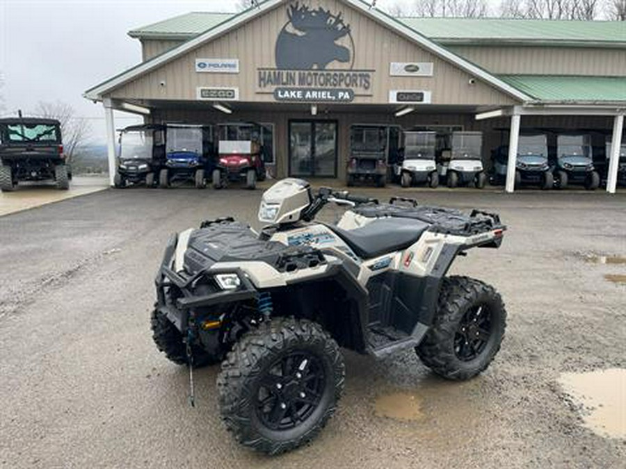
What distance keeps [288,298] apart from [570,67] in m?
21.8

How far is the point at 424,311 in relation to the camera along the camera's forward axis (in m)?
3.29

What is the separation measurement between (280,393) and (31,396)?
1.83 metres

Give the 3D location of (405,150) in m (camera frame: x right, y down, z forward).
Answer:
(3.29, -2.99, 17.48)

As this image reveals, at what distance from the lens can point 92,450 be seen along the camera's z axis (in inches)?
108

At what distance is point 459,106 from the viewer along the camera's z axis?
16.8 m

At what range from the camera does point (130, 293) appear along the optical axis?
217 inches

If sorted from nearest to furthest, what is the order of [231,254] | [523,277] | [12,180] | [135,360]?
1. [231,254]
2. [135,360]
3. [523,277]
4. [12,180]

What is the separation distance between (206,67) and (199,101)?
3.58 ft

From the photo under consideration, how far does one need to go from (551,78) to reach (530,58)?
141 cm

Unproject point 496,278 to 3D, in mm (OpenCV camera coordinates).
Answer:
(2306, 560, 6203)

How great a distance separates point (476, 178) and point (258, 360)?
16.0 m

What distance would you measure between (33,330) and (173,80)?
40.7 feet

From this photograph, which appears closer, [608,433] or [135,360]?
[608,433]

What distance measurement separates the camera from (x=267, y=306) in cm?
279

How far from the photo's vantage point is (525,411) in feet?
10.3

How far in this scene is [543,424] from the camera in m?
3.01

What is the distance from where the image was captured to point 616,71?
2062cm

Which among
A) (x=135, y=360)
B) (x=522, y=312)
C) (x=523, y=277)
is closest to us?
(x=135, y=360)

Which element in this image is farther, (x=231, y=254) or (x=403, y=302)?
(x=403, y=302)

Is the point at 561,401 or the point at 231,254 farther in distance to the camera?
the point at 561,401

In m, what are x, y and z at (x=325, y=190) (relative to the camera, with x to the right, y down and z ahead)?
(0.08, -0.27, 3.09)

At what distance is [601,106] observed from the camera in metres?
15.9
